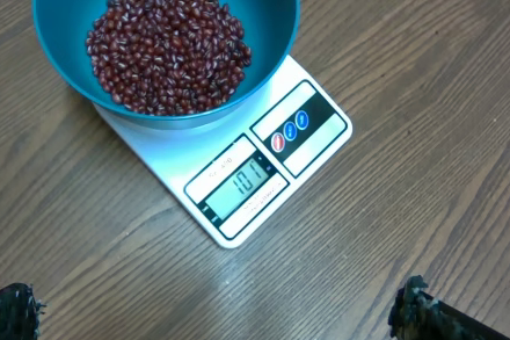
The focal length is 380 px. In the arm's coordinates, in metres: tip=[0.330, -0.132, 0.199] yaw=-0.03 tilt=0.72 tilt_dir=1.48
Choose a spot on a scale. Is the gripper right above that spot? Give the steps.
Scale: pixel (233, 165)
Going straight down, the gripper lands at: (204, 286)
Error right in the picture ≈ 0.020 m
Error up in the picture ≈ 0.093 m
Picture right, in the arm's axes = (cos(yaw), sin(yaw)) = (cos(-0.03), sin(-0.03)) = (1.000, -0.030)
Picture up, in the arm's axes = (-sin(yaw), cos(yaw)) = (0.030, 1.000)
Move = error right × picture right + error up × picture up = 0.020 × (1.000, -0.030) + 0.093 × (0.030, 1.000) = (0.023, 0.092) m
New position = tip + move = (0.330, -0.132) + (0.023, 0.092) = (0.353, -0.040) m
Length of the move = √(0.023² + 0.092²) = 0.095 m
Lined up (within 0.02 m)? 0.095 ≥ 0.02, so no
